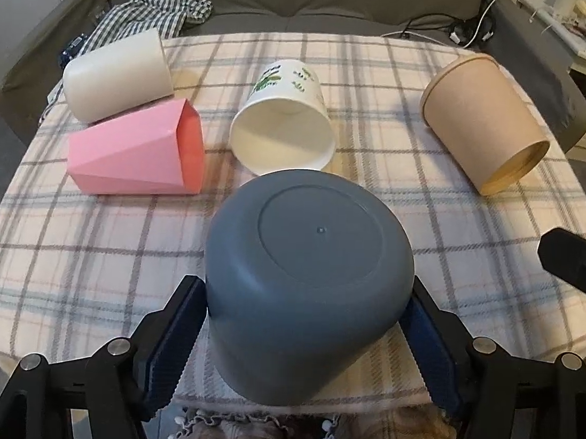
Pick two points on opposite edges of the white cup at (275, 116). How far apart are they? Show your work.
True span ~ 6.0 cm
Endpoints: (233, 120), (326, 112)
Span in the image = sqrt((326 - 233)**2 + (120 - 112)**2) = 93 px
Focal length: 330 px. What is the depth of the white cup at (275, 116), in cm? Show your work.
Distance from the camera = focal length * true span / span in the image = 330 * 6.0 / 93 = 21.3 cm
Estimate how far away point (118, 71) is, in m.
0.24
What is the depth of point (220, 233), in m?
0.09
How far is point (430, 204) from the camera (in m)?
0.24
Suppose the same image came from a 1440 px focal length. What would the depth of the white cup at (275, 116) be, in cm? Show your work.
Distance from the camera = focal length * true span / span in the image = 1440 * 6.0 / 93 = 92.9 cm
